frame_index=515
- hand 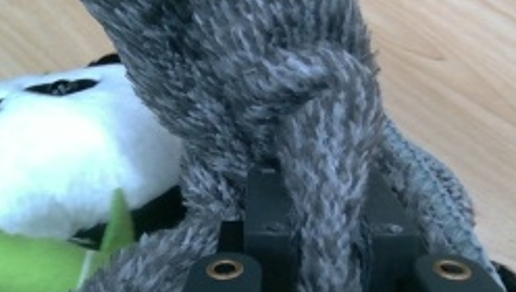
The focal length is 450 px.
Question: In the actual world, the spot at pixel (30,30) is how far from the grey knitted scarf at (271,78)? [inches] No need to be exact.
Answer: 11

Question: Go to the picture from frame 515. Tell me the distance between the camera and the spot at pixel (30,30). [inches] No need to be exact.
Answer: 13

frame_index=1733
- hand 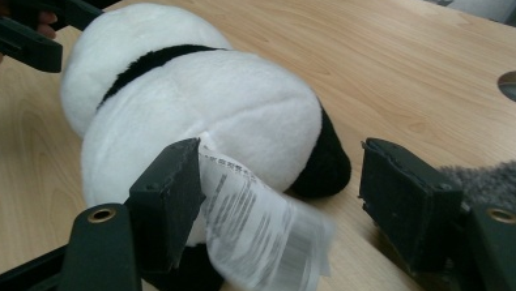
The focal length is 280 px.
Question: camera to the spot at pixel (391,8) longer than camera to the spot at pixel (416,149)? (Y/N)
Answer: Y

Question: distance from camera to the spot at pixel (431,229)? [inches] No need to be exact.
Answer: 3

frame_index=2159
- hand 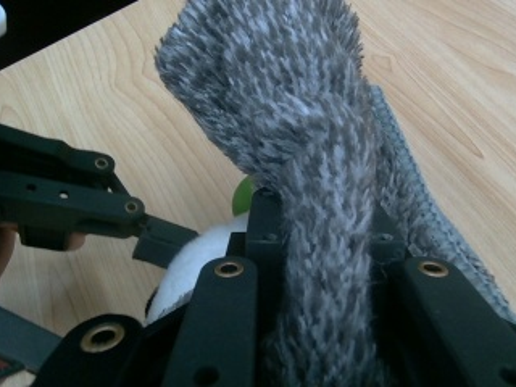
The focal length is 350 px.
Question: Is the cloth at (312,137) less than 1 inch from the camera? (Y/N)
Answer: N

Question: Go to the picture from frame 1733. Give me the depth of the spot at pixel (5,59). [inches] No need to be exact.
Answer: 17

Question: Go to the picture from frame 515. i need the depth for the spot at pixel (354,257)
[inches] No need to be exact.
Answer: 3

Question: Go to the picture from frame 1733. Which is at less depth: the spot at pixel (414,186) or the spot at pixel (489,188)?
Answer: spot at pixel (414,186)

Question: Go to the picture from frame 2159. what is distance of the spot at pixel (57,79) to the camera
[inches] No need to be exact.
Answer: 13

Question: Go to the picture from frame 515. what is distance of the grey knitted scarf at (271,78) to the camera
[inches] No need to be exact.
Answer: 4

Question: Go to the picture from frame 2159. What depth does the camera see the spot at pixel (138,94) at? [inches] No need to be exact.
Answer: 12

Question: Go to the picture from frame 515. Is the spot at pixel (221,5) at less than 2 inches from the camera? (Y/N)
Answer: N

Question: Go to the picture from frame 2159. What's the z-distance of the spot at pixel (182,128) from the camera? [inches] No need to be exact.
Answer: 11

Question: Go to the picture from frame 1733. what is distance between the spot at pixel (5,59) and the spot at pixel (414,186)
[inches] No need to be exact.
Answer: 23

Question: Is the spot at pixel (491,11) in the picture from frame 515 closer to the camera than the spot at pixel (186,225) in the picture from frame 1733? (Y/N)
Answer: N

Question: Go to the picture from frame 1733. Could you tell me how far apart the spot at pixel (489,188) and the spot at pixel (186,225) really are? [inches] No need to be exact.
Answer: 7

